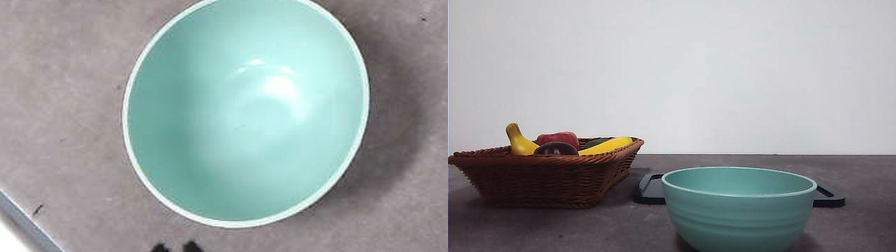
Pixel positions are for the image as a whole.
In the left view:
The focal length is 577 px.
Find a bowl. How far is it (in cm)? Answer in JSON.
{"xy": [246, 107], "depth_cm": 33.0}
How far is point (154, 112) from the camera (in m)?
0.310
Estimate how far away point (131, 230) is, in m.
0.338
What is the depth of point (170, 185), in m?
0.293
